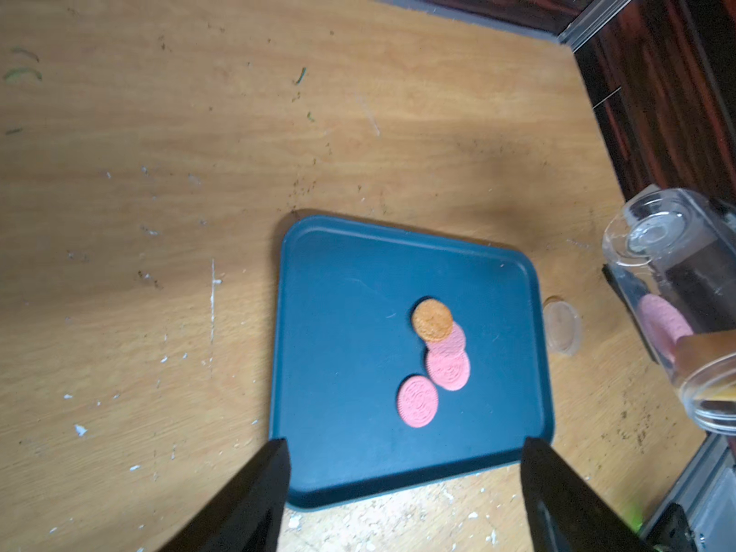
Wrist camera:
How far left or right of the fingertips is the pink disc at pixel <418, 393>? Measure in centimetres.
Right 1.8 centimetres
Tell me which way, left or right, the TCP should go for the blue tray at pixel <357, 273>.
Left
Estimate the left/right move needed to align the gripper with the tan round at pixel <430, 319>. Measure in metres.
Right 0.031 metres
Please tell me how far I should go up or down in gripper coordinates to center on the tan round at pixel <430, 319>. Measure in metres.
Down 0.085 metres
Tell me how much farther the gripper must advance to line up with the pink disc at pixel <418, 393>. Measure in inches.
~6.1 inches
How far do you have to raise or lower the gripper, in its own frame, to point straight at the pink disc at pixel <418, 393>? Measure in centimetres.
Down 13.6 centimetres
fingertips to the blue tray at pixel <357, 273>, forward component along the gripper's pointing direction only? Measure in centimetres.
~20.5 centimetres
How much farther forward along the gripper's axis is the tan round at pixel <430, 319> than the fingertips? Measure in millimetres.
~198 millimetres
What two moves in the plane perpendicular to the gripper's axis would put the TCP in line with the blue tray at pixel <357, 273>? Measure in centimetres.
Left 4.0 centimetres / down 4.0 centimetres
